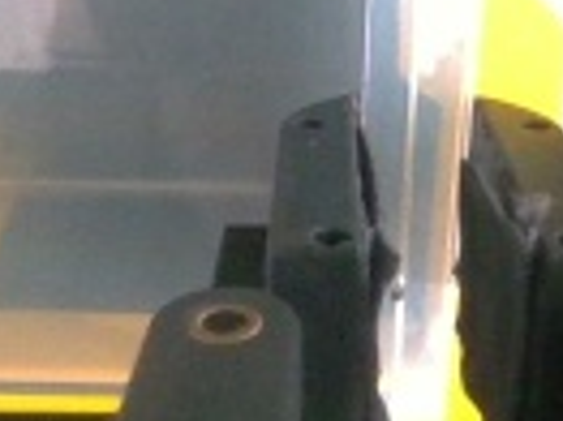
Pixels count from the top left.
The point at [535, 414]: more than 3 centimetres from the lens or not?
Yes
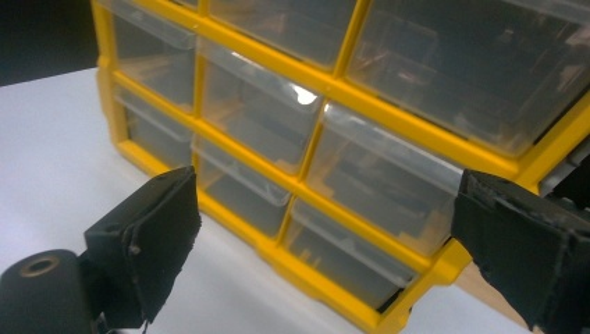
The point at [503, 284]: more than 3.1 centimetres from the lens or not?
Yes
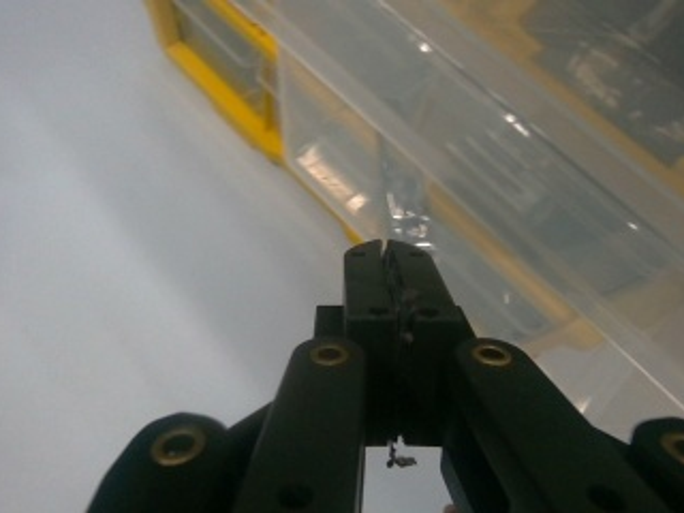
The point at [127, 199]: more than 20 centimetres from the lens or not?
Yes
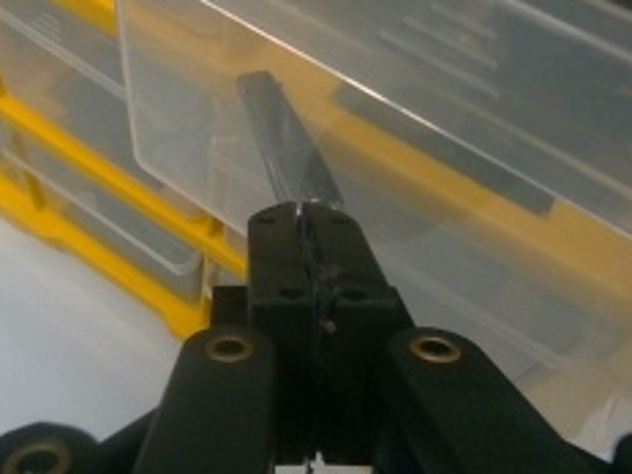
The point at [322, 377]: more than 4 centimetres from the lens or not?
Yes
